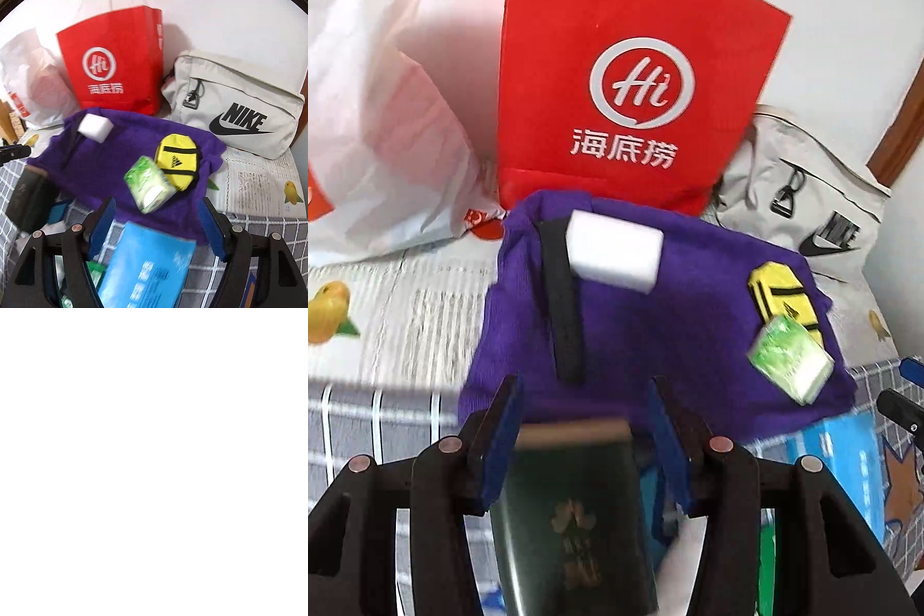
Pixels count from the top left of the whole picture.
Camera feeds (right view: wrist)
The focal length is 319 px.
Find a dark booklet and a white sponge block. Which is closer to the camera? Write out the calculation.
Dark booklet: pixel (574, 512), depth ≈ 12.9 cm
White sponge block: pixel (615, 250), depth ≈ 25.4 cm
Comparison: 12.9 < 25.4
Closer: dark booklet
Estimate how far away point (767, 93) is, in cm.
32.2
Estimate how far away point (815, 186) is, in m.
0.288
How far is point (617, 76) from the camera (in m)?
0.200
